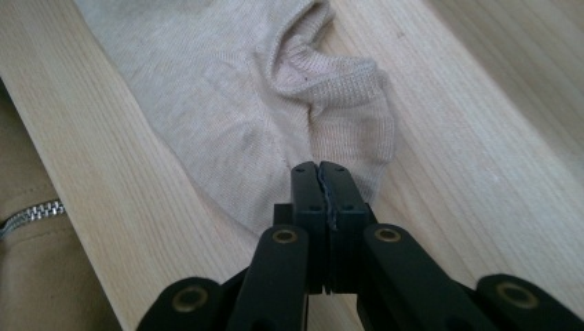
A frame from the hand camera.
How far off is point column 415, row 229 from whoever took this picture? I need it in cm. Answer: around 11.0 centimeters
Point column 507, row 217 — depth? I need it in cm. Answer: around 10.6 centimeters
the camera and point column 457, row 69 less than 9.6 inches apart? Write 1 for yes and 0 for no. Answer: 1
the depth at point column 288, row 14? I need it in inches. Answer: around 4.8 inches
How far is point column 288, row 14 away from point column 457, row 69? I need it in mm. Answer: around 70 millimeters
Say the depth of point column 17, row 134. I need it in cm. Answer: around 14.7 centimeters
